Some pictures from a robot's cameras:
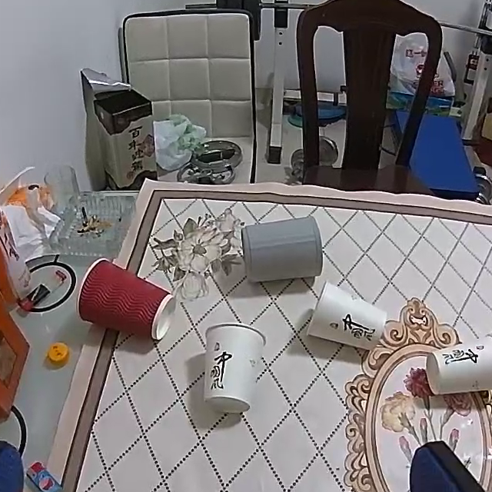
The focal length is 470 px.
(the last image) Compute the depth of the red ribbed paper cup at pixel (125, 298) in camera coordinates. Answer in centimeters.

about 58.5 centimetres

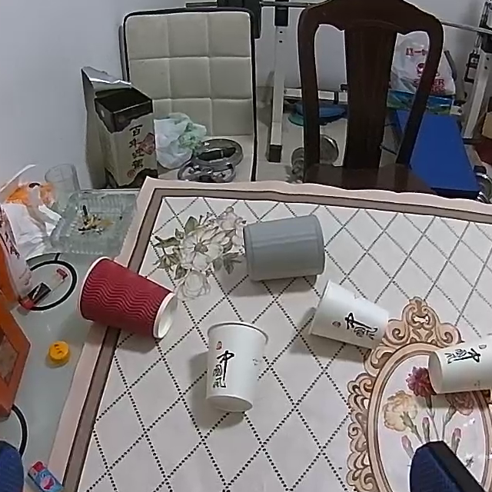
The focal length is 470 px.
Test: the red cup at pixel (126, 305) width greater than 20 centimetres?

no

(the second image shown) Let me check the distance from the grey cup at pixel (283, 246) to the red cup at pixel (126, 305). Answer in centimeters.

about 21.8 centimetres

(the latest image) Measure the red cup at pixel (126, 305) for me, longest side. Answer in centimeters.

about 11.7 centimetres

